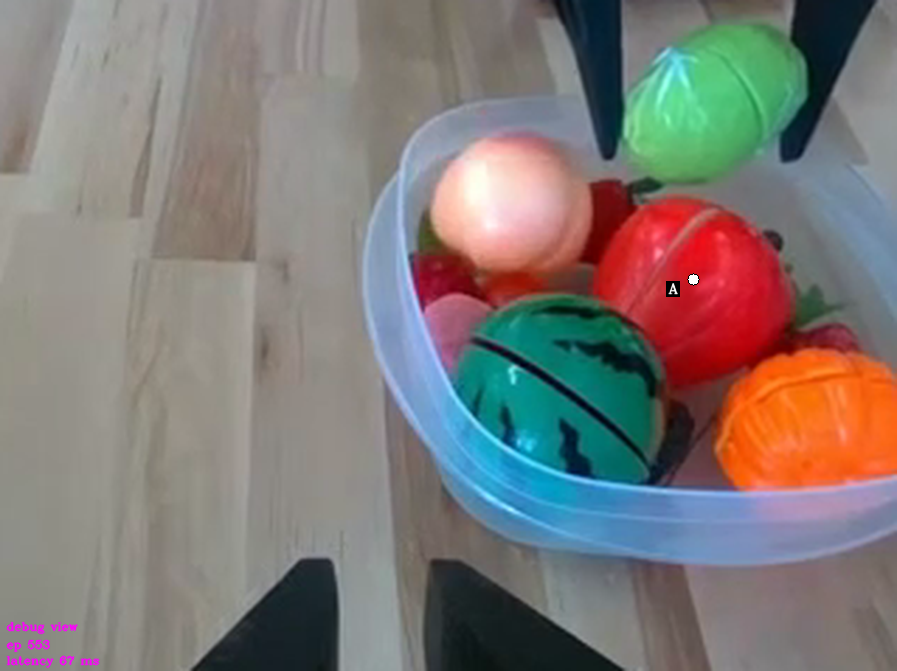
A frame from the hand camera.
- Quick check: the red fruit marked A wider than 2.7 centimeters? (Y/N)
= Y
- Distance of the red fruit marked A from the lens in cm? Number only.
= 26
